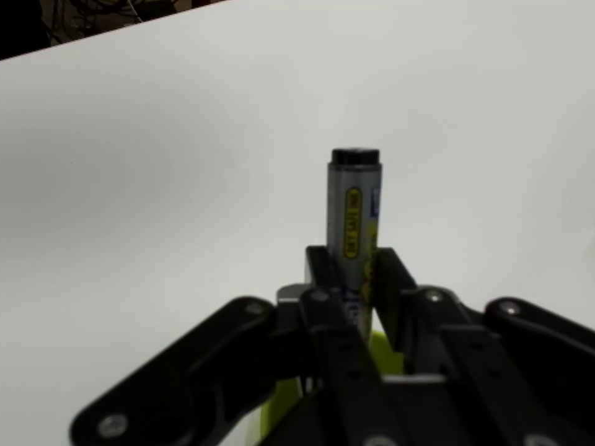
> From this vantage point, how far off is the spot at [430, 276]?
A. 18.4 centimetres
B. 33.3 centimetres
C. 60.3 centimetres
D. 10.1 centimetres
B. 33.3 centimetres
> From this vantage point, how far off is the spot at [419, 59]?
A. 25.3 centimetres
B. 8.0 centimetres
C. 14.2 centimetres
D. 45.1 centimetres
D. 45.1 centimetres
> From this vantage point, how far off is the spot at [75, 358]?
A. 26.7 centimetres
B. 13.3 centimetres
A. 26.7 centimetres
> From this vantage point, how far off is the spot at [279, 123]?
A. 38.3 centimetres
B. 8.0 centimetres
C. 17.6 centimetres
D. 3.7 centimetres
A. 38.3 centimetres
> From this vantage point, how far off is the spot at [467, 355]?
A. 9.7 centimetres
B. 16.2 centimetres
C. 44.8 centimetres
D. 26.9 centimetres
A. 9.7 centimetres
